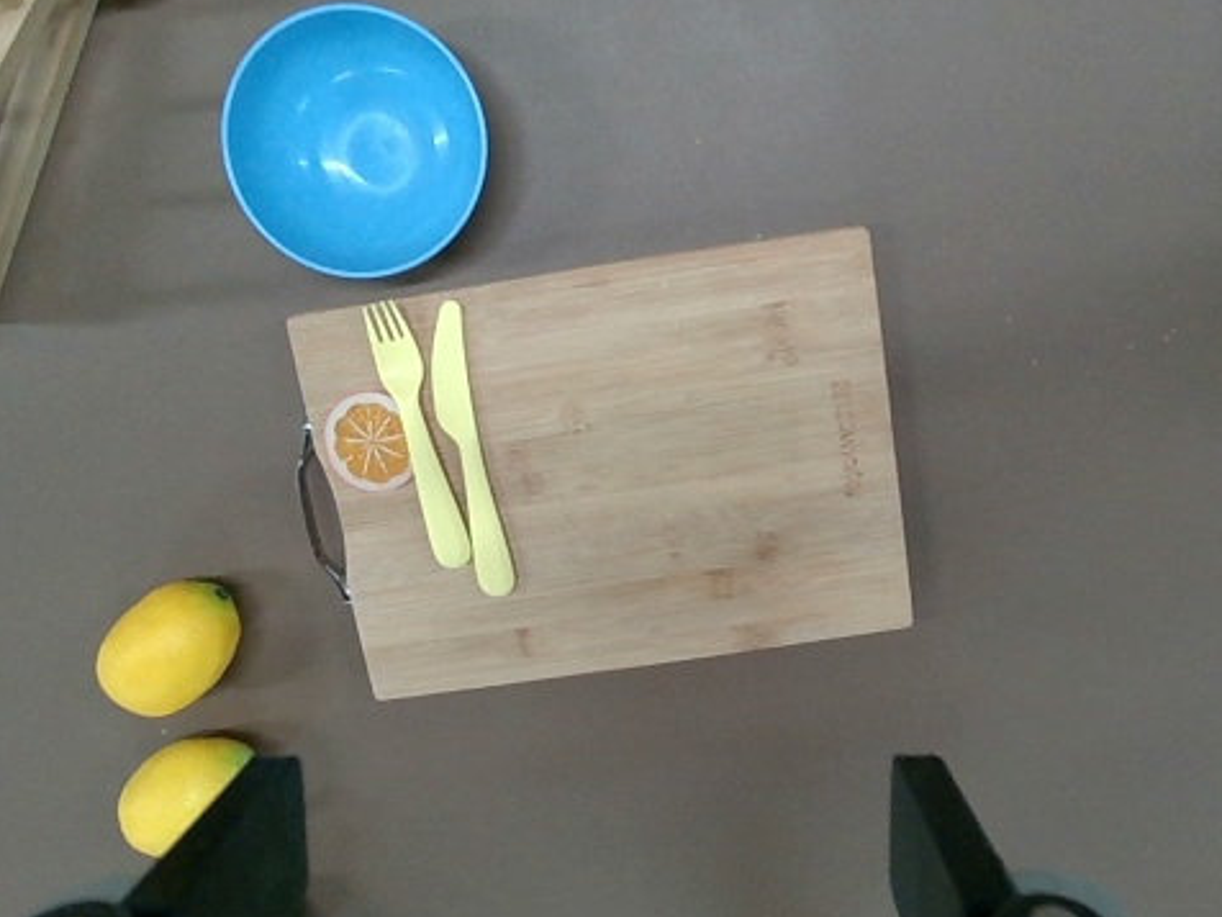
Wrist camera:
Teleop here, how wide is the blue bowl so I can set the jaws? 13.5 cm
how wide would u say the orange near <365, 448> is 4.7 cm
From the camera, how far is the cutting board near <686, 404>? 56.6 cm
